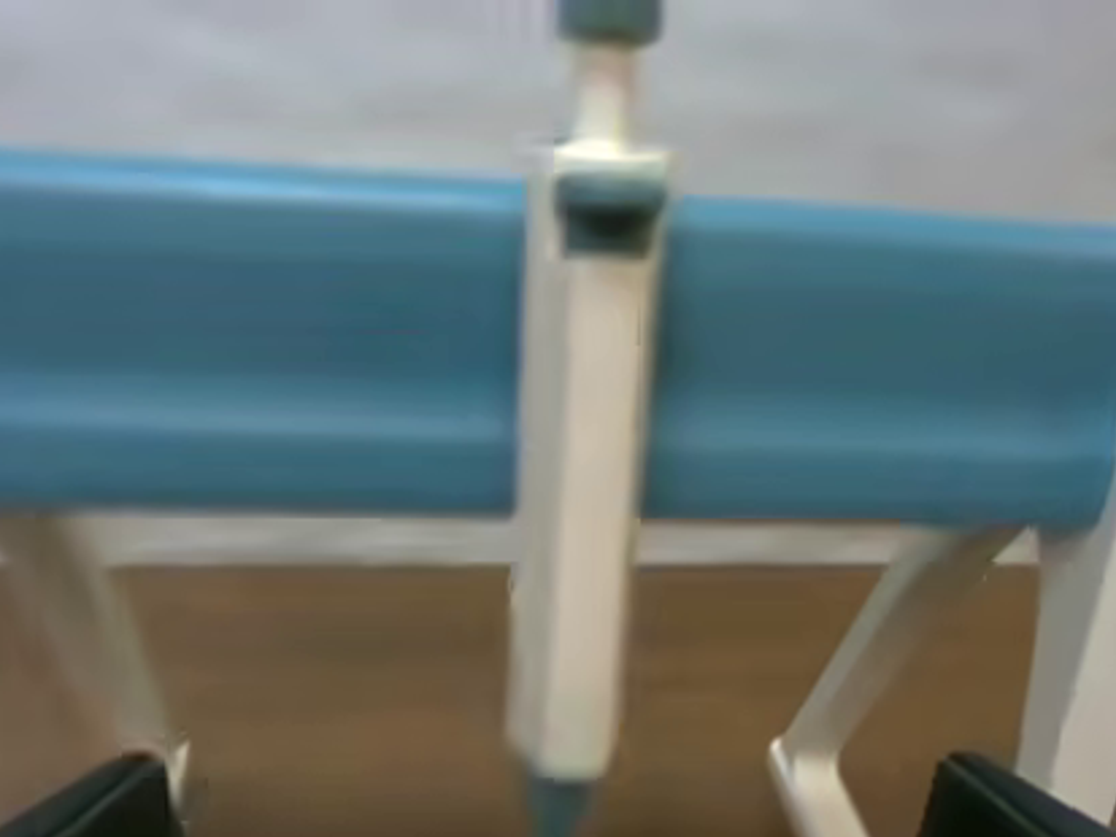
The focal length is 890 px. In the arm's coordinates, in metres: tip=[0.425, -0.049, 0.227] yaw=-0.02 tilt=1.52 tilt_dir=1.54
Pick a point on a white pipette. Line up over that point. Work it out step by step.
White pipette: at (582, 463)
Going straight down, the gripper lands: below the image
Offset right in the image ≈ 0.006 m
Offset up in the image ≈ 0.087 m
Image right, in the arm's axes = (cos(yaw), sin(yaw)) = (cos(-0.02), sin(-0.02)) = (1.000, -0.020)
Image up, in the arm's axes = (-sin(yaw), cos(yaw)) = (0.020, 1.000)
Move = offset right × image right + offset up × image up = 0.006 × (1.000, -0.020) + 0.087 × (0.020, 1.000) = (0.008, 0.087) m
Target = tip + move = (0.425, -0.049) + (0.008, 0.087) = (0.433, 0.038) m
Length of the move = √(0.008² + 0.087²) = 0.087 m
Already lined up (within 0.02 m)? 0.087 ≥ 0.02, so no
